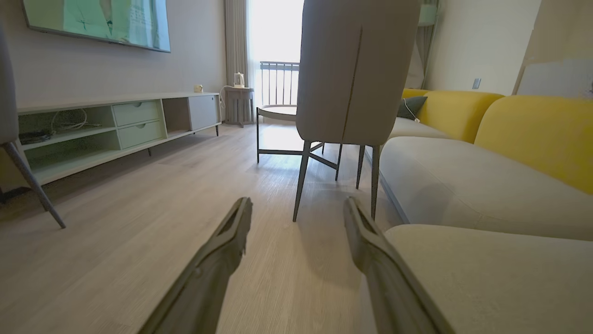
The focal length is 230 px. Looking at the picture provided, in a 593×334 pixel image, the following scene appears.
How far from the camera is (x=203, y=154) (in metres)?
2.225

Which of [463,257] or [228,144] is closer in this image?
[463,257]

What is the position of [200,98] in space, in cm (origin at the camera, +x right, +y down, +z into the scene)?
(-103.2, -73.6, 246.5)

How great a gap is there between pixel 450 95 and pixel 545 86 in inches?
23.83

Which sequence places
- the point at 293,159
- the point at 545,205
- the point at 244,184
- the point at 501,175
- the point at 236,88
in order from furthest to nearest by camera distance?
the point at 236,88
the point at 293,159
the point at 244,184
the point at 501,175
the point at 545,205

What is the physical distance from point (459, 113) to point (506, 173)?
1159 millimetres

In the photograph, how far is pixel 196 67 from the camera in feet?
9.998

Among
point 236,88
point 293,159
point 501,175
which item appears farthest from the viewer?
point 236,88

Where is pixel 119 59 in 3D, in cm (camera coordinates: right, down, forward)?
(-154.7, -94.1, 196.1)

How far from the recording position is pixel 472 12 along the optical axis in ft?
7.776

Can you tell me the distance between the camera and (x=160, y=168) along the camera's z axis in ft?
5.959

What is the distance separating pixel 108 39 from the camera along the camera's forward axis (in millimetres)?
1784

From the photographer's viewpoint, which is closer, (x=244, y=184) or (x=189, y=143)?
(x=244, y=184)

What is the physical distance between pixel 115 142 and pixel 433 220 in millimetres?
1964

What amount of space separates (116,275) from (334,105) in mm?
1008

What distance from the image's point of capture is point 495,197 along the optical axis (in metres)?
0.663

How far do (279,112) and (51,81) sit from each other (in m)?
1.566

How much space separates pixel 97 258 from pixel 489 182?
1461 millimetres

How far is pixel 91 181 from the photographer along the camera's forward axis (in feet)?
5.101

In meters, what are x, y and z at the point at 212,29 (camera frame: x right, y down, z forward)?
(-1.235, -2.038, 3.371)

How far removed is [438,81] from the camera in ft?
9.796

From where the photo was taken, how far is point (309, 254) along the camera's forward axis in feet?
3.000
